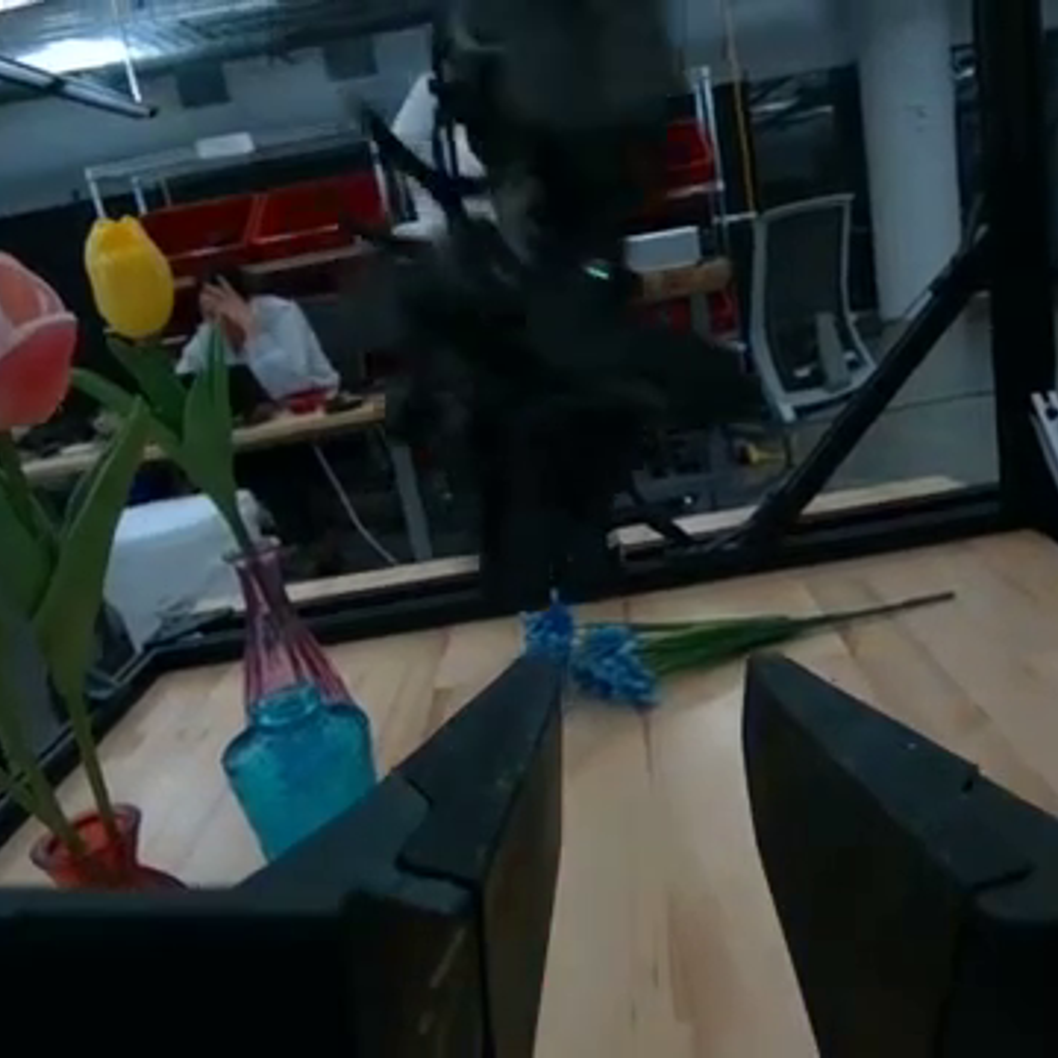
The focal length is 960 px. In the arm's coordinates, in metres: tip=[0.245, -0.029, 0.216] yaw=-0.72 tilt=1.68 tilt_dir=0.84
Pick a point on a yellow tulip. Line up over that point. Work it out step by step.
Yellow tulip: at (133, 277)
Spot straight below the gripper: below the picture
Offset right in the picture ≈ -0.212 m
Offset up in the picture ≈ 0.358 m
Picture right, in the arm's axes = (cos(yaw), sin(yaw)) = (cos(-0.72), sin(-0.72)) = (0.752, -0.659)
Picture up, in the arm's axes = (-sin(yaw), cos(yaw)) = (0.659, 0.752)
Move = offset right × picture right + offset up × picture up = -0.212 × (0.752, -0.659) + 0.358 × (0.659, 0.752) = (0.076, 0.409) m
Target = tip + move = (0.245, -0.029) + (0.076, 0.409) = (0.321, 0.380) m
Distance to move = √(0.076² + 0.409²) = 0.416 m
Lined up already (within 0.02 m)? 0.416 ≥ 0.02, so no
